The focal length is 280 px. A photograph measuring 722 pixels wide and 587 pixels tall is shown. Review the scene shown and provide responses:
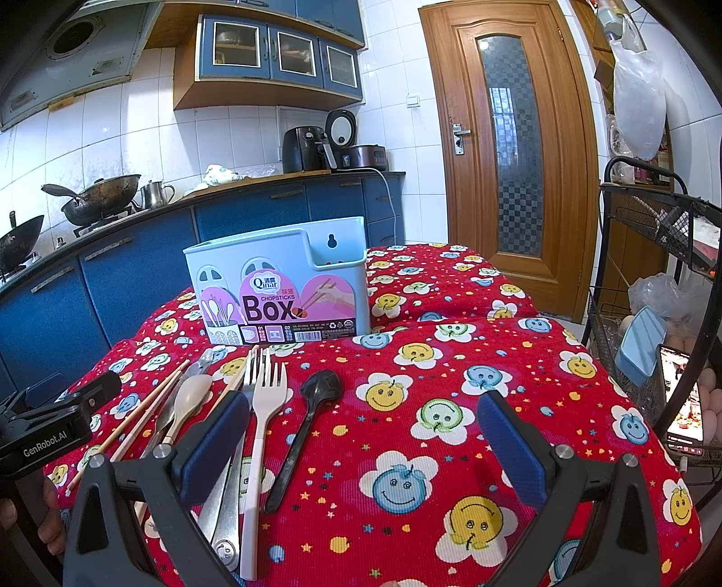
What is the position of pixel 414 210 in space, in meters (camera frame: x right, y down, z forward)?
(0.322, -0.630, 1.584)

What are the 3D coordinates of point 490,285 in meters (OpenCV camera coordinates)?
(0.169, -0.038, 0.335)

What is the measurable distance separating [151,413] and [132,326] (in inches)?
24.52

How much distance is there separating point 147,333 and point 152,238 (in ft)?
1.417

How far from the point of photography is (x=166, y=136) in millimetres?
838

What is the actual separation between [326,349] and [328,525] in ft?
0.522

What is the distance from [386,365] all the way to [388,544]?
0.138 m

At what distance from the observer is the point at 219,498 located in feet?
0.370

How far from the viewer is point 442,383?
0.187 m

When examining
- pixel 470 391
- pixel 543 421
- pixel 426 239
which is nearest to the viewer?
pixel 543 421

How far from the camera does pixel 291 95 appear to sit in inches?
43.97

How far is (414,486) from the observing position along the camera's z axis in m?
0.117

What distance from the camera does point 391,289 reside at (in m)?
0.349

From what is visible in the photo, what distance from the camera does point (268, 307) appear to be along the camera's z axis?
256mm

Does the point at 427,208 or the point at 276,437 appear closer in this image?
the point at 276,437

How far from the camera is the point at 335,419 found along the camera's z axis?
0.554 feet

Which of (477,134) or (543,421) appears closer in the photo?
(543,421)
